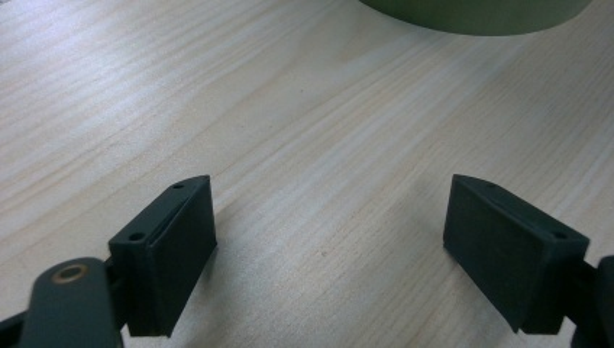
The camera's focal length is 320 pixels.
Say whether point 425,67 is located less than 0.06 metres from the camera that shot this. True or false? false
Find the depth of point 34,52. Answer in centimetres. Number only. 14.6
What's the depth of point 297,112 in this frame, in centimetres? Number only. 13.1
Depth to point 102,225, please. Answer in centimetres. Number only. 10.6
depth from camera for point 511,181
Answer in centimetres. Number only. 11.6
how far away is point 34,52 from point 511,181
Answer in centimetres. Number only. 21.5
